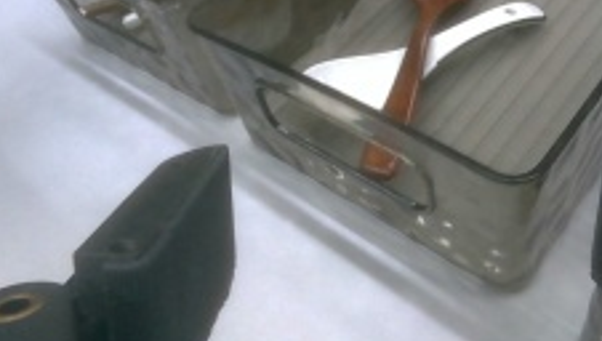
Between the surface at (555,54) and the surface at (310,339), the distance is 180 mm.
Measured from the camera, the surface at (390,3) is 329 mm away.
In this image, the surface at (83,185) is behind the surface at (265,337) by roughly 74 mm.
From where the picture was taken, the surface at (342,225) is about 251 mm away.
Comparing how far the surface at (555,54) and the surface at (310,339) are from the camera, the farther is the surface at (555,54).
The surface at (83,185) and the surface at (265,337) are 133 mm apart.
